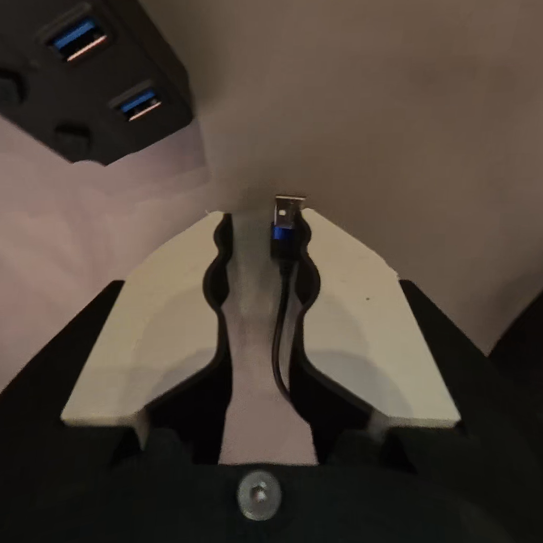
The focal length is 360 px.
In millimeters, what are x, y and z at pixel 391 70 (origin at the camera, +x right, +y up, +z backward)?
(43, 74, -127)

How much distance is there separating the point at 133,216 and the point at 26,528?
0.380ft

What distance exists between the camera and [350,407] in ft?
0.218

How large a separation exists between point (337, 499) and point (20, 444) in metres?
0.050

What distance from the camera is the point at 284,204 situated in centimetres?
14.6

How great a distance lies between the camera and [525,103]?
0.450 feet

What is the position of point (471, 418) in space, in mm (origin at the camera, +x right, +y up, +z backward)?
(34, -25, -65)

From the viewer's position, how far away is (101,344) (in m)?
0.076

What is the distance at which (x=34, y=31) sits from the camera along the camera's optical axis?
76mm

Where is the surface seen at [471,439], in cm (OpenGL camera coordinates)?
(3.3, -2.7, -6.3)

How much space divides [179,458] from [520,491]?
0.167ft

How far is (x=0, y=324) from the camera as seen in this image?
16.6cm

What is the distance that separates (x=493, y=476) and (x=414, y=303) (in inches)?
1.47

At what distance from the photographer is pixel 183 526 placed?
0.048 meters

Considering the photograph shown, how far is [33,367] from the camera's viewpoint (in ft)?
0.233

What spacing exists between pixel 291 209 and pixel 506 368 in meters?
0.144

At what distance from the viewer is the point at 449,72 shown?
12.9 cm
